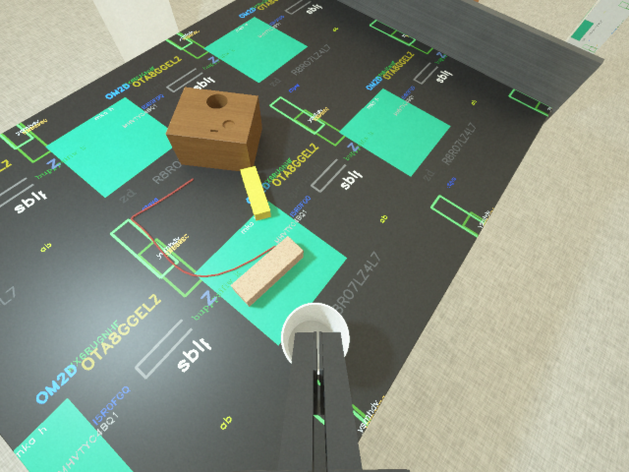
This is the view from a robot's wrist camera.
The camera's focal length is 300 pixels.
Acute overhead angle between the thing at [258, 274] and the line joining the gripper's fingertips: 45 degrees
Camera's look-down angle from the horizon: 64 degrees
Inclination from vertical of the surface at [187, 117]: 90 degrees
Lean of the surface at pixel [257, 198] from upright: 90 degrees
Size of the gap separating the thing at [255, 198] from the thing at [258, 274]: 2.4 in
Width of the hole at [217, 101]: 1.4 in
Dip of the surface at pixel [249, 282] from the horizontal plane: 0 degrees
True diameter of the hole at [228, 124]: 0.8 in
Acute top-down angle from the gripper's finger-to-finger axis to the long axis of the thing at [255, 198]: 71 degrees
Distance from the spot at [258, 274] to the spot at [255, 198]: 5.6 in
